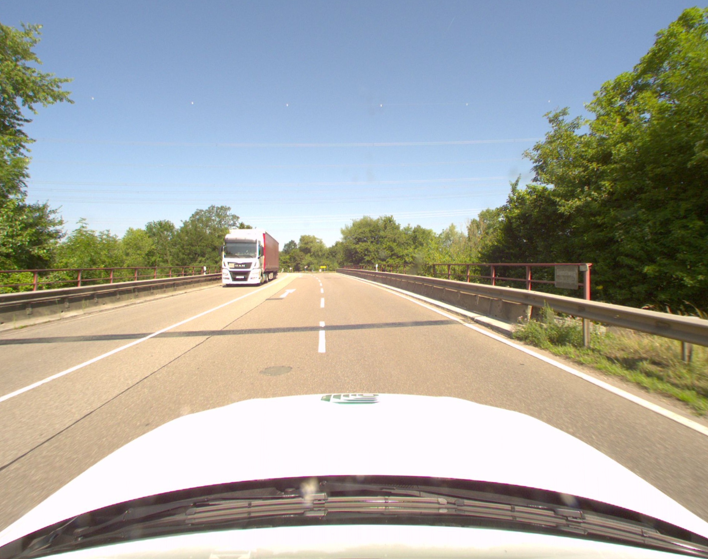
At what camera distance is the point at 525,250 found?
13856mm

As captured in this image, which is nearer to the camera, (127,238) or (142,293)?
(142,293)

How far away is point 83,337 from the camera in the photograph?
7501 mm

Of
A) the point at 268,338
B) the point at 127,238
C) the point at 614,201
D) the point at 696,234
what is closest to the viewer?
the point at 268,338

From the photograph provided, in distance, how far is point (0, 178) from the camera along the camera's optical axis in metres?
12.0

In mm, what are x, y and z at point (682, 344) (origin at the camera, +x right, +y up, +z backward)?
(4127, -799, -4629)

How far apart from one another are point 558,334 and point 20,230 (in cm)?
1655

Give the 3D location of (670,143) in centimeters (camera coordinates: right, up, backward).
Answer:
(725, 309, -819)

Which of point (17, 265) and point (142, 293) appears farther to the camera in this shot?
point (142, 293)

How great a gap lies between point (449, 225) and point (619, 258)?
61948 mm

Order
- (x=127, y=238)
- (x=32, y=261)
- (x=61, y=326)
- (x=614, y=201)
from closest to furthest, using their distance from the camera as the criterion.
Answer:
(x=61, y=326), (x=614, y=201), (x=32, y=261), (x=127, y=238)

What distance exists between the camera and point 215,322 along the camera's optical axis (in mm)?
9169

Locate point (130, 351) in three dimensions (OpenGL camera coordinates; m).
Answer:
(-3.98, -1.25, -6.30)

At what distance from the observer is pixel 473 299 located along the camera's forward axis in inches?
399

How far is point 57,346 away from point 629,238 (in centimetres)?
1241

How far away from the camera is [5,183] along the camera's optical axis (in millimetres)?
12296

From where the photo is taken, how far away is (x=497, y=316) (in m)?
8.63

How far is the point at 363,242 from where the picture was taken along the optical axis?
63488mm

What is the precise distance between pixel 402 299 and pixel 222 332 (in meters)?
7.74

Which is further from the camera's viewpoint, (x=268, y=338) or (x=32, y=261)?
(x=32, y=261)

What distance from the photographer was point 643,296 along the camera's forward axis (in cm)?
835

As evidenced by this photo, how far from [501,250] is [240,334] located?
11.2m

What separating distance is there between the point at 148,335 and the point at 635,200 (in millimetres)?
12003
